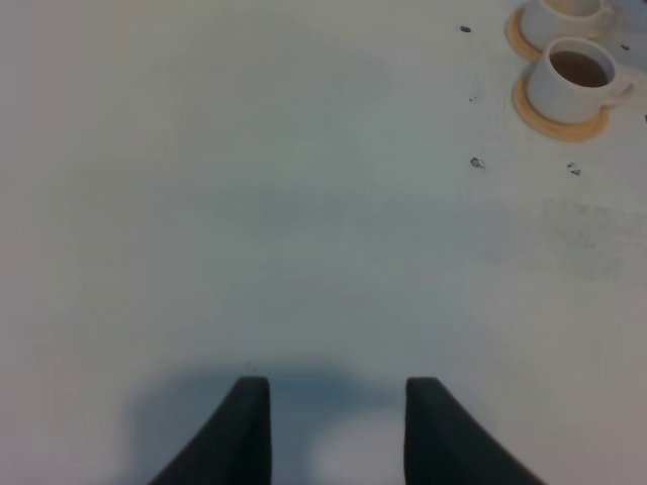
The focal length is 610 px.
From the lens, the spot at (336, 368) is about 33.9 cm away.
The spot at (234, 207) lies at roughly 39.2 cm from the camera.
Comparing the spot at (500, 389) with the spot at (469, 165), the nearer to the camera is the spot at (500, 389).
The additional distance from the camera to the spot at (410, 58), beyond the spot at (532, 309), is 11.7 cm.
The distance from the camera to the spot at (103, 390) is 32.0 cm.
In the real scene, the spot at (500, 389) and the spot at (410, 58) are separated by 27.3 cm, point to point.
As the crow flies, the spot at (103, 390) to the spot at (469, 165) is 27.6 cm.
